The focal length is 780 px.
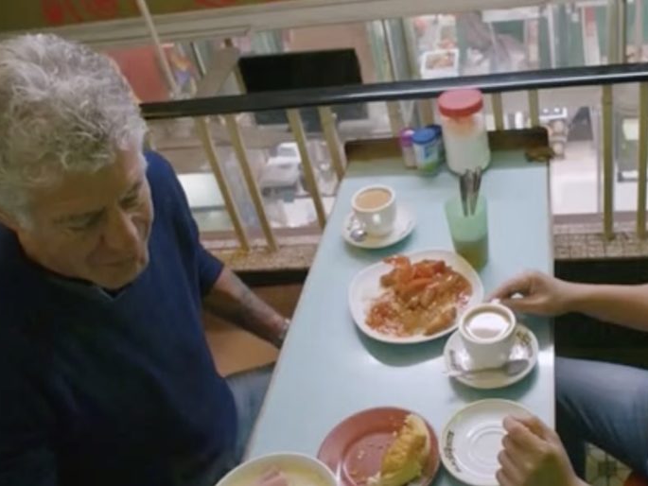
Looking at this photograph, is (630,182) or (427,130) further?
(630,182)

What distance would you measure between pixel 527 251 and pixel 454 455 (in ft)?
1.61

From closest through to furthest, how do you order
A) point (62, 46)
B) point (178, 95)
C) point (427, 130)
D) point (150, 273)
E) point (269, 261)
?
point (62, 46) < point (150, 273) < point (427, 130) < point (269, 261) < point (178, 95)

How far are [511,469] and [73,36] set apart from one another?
2206 millimetres

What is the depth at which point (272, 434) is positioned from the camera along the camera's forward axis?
1.30 metres

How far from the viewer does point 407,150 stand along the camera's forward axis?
1771mm

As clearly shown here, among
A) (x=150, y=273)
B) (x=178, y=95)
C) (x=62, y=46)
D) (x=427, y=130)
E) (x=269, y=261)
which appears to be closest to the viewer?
(x=62, y=46)

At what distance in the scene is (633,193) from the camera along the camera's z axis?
226cm

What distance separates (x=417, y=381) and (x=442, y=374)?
44 mm

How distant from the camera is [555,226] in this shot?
2111 millimetres

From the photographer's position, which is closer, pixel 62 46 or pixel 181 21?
pixel 62 46

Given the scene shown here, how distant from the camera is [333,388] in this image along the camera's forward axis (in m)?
1.35

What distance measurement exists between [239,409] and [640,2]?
1.68 meters

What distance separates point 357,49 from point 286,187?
0.53m

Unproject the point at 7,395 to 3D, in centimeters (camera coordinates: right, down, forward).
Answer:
(-48, 23, 121)

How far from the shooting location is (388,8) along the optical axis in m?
2.42

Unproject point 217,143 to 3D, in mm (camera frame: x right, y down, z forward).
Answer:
(-349, -327, 2579)

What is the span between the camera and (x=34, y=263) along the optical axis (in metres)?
1.24

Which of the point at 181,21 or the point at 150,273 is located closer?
the point at 150,273

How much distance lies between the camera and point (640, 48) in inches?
95.7

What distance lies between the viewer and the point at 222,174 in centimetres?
215

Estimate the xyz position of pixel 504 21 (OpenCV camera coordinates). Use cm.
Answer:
(60, -74, 256)

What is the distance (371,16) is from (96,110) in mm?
1520
